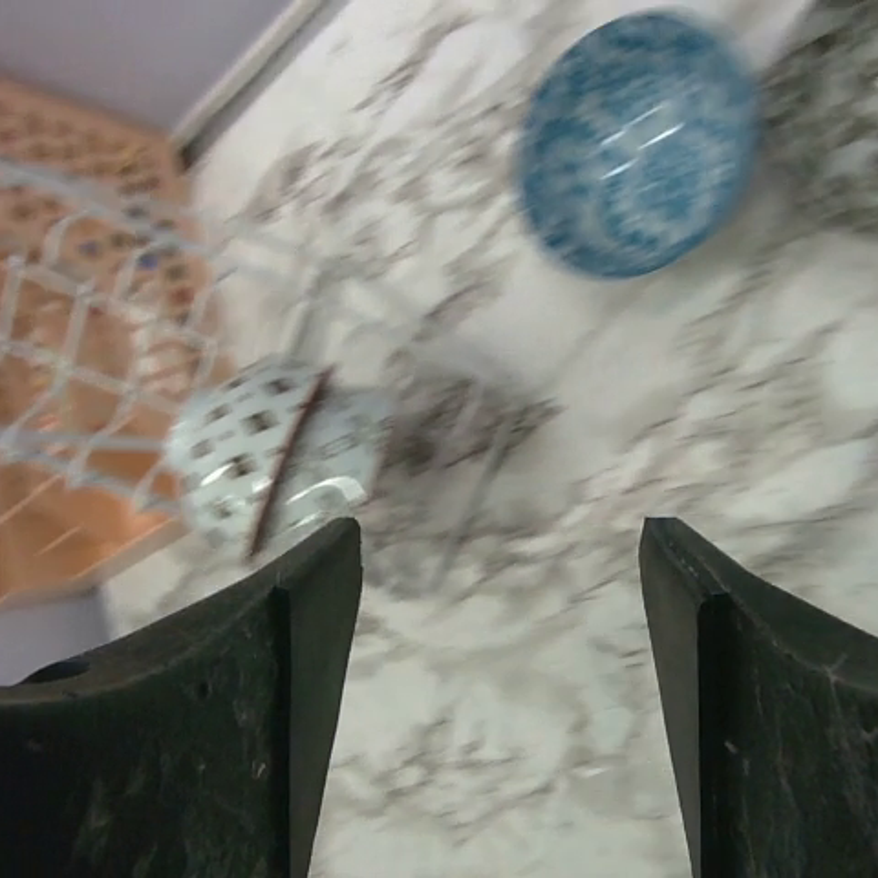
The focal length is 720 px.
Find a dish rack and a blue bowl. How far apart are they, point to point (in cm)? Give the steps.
Dish rack: pixel (154, 315), depth ≈ 54.9 cm
Blue bowl: pixel (637, 145), depth ≈ 36.9 cm
Difference across the image ≈ 34.9 cm
Depth difference = 54.9 - 36.9 = 18.0 cm
Straight-line distance = √(difference across the image² + depth difference²) = √(34.9² + 18.0²) = 39.3 cm
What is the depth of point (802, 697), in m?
0.066
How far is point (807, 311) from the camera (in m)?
0.339
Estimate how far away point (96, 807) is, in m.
0.059
